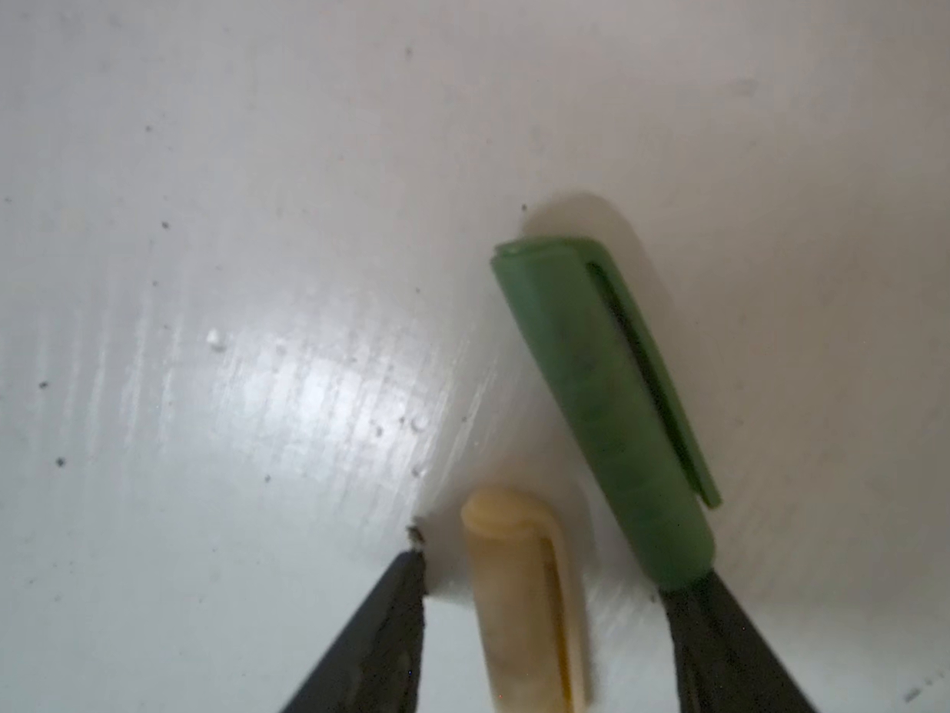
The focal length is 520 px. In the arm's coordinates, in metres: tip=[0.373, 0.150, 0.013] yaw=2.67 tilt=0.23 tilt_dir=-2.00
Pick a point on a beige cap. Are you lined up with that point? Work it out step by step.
Beige cap: at (529, 630)
Where the gripper would land: (540, 580)
Offset right in the image ≈ -0.002 m
Offset up in the image ≈ -0.007 m
Image right, in the arm's axes = (cos(yaw), sin(yaw)) = (cos(2.67), sin(2.67)) = (-0.891, 0.454)
Image up, in the arm's axes = (-sin(yaw), cos(yaw)) = (-0.454, -0.891)
Move = offset right · image right + offset up · image up = -0.002 · (-0.891, 0.454) + (-0.007) · (-0.454, -0.891) = (0.005, 0.005) m
Goal = tip + move = (0.373, 0.150) + (0.005, 0.005) = (0.378, 0.155) m
Distance to move = √(0.005² + 0.005²) = 0.007 m
Lined up (within 0.02 m)? 0.007 < 0.02, so yes
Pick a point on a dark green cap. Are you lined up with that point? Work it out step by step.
Dark green cap: at (604, 413)
Where the gripper would land: (540, 580)
Offset right in the image ≈ 0.010 m
Offset up in the image ≈ 0.035 m
Image right, in the arm's axes = (cos(yaw), sin(yaw)) = (cos(2.67), sin(2.67)) = (-0.891, 0.454)
Image up, in the arm's axes = (-sin(yaw), cos(yaw)) = (-0.454, -0.891)
Move = offset right · image right + offset up · image up = 0.010 · (-0.891, 0.454) + 0.035 · (-0.454, -0.891) = (-0.025, -0.027) m
Goal = tip + move = (0.373, 0.150) + (-0.025, -0.027) = (0.348, 0.123) m
Distance to move = √((-0.025)² + (-0.027)²) = 0.037 m
Lined up (within 0.02 m)? 0.037 ≥ 0.02, so no
